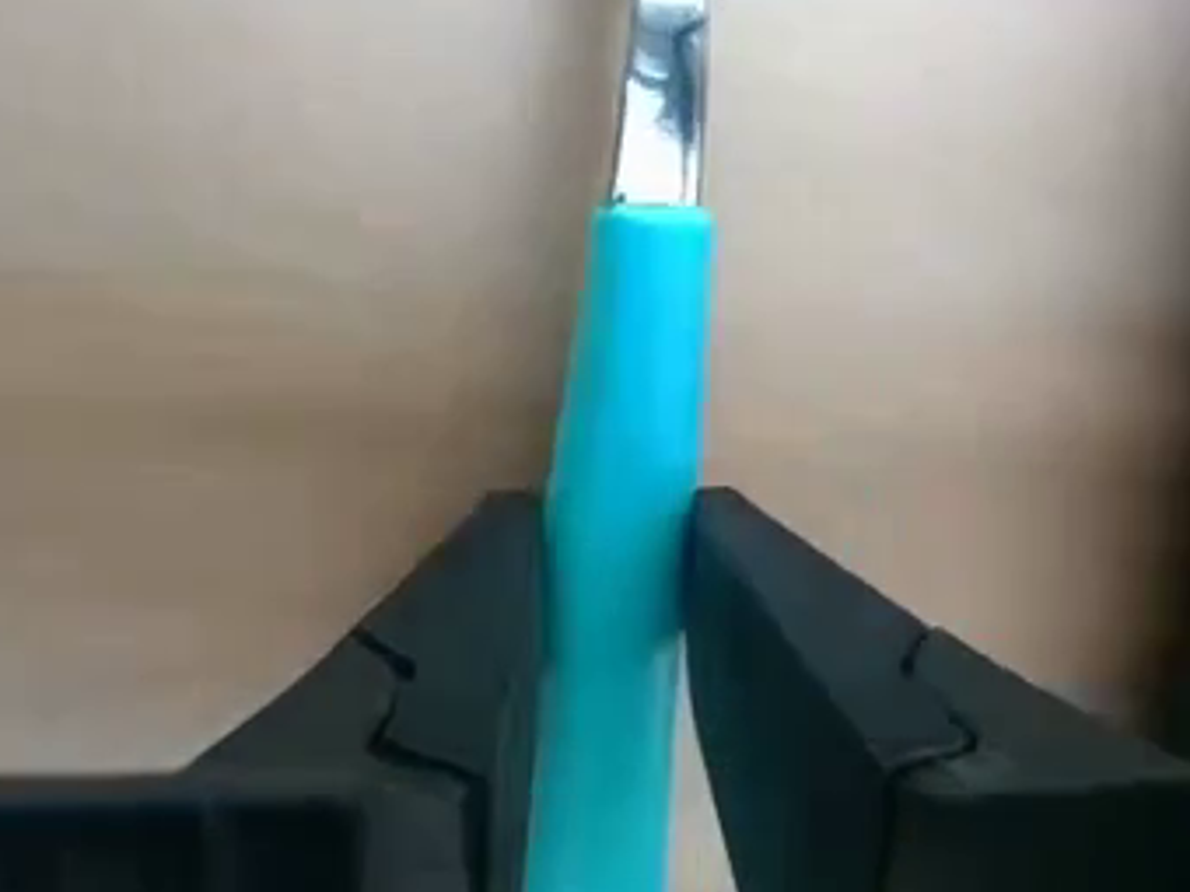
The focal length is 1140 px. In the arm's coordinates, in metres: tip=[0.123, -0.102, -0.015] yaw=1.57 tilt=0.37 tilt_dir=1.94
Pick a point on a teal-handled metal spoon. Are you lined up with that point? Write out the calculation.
Teal-handled metal spoon: pixel (617, 435)
Spot straight below the gripper: (631, 555)
Offset right in the picture ≈ -0.005 m
Offset up in the picture ≈ 0.014 m
Picture right, in the arm's axes = (cos(yaw), sin(yaw)) = (cos(1.57), sin(1.57)) = (0.001, 1.000)
Picture up, in the arm's axes = (-sin(yaw), cos(yaw)) = (-1.000, 0.001)
Move = offset right · picture right + offset up · picture up = -0.005 · (0.001, 1.000) + 0.014 · (-1.000, 0.001) = (-0.014, -0.005) m
New position = tip + move = (0.123, -0.102) + (-0.014, -0.005) = (0.109, -0.107) m
Length of the move = √((-0.014)² + (-0.005)²) = 0.015 m
Lined up (within 0.02 m)? 0.015 < 0.02, so yes
